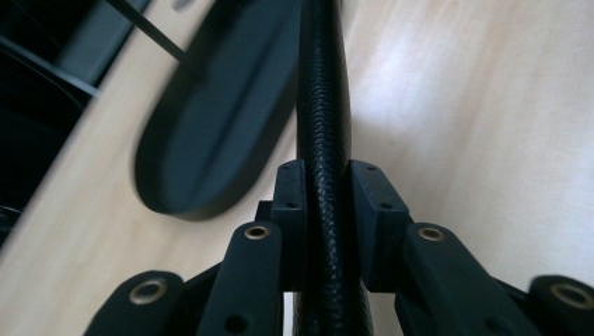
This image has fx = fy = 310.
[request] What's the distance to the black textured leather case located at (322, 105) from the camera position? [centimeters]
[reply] 12.7 cm
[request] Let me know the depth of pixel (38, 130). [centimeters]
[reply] 120.6 cm
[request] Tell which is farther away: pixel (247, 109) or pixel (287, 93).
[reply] pixel (247, 109)
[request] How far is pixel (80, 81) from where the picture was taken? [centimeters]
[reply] 123.1 cm
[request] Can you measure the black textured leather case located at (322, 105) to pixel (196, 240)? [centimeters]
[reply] 19.8 cm
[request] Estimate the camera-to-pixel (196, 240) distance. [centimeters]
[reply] 27.2 cm
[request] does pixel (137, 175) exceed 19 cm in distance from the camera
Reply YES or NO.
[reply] YES
